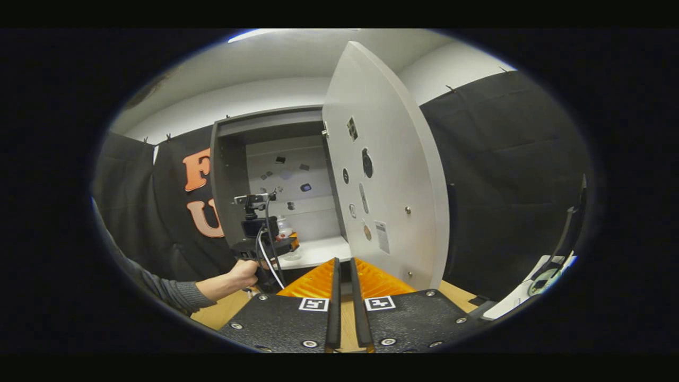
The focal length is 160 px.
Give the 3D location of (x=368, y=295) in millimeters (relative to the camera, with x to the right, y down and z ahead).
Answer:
(18, 65, 84)

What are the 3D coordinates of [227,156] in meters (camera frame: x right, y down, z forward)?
(-0.417, -0.200, 0.452)

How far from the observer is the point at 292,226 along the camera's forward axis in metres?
0.821

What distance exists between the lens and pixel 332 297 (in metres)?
0.081

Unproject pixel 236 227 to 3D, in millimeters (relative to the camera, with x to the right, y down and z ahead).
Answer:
(-379, 98, 492)

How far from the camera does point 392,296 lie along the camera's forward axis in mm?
70

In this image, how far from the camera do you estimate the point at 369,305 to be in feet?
0.214

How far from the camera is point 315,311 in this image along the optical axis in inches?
2.41

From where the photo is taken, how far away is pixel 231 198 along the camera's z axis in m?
0.483

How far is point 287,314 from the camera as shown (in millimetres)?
56

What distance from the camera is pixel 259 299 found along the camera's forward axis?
0.064m

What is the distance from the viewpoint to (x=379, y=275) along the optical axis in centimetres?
11.0

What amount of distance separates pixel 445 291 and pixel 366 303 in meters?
0.699

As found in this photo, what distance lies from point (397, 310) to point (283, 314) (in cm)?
5.7

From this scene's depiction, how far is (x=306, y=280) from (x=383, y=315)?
0.215 feet
